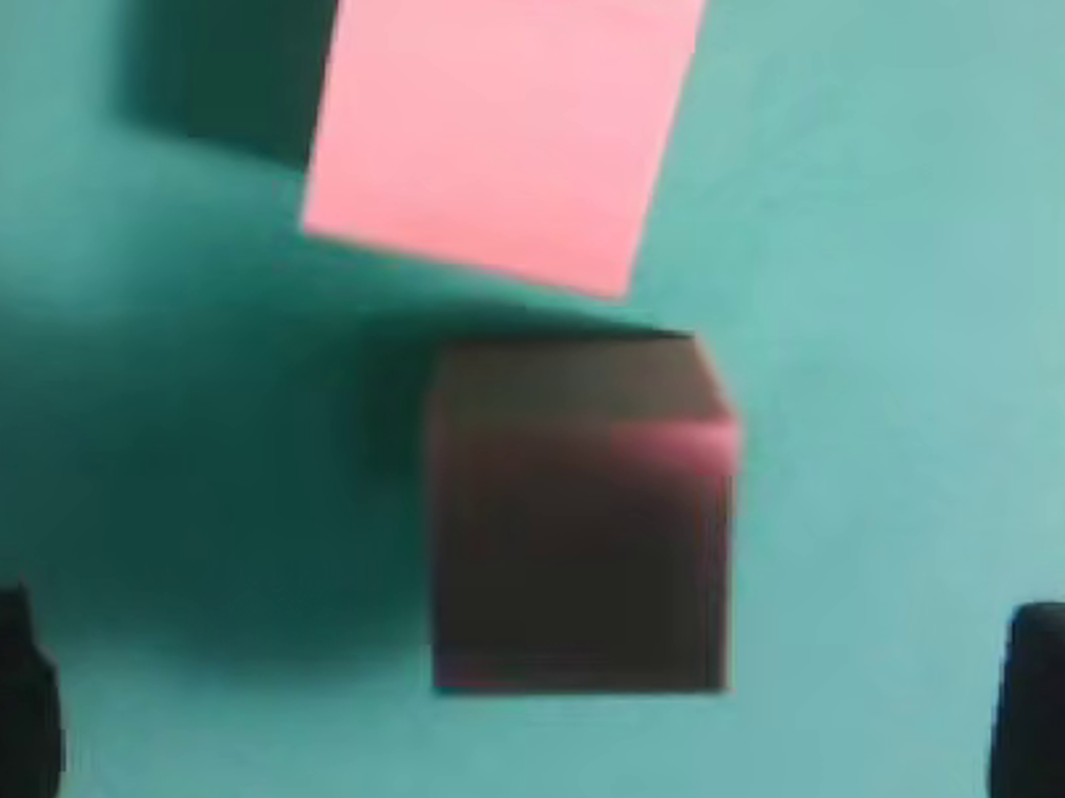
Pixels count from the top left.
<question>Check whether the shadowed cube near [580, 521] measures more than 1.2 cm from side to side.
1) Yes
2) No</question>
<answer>1</answer>
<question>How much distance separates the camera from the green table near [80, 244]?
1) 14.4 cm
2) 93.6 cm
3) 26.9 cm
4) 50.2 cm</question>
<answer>1</answer>
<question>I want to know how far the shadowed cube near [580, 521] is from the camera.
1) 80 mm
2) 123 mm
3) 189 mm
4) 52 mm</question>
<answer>2</answer>
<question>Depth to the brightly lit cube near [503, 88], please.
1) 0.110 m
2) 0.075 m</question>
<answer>1</answer>
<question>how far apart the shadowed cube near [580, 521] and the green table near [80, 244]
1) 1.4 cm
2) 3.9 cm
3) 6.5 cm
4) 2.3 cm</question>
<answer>3</answer>
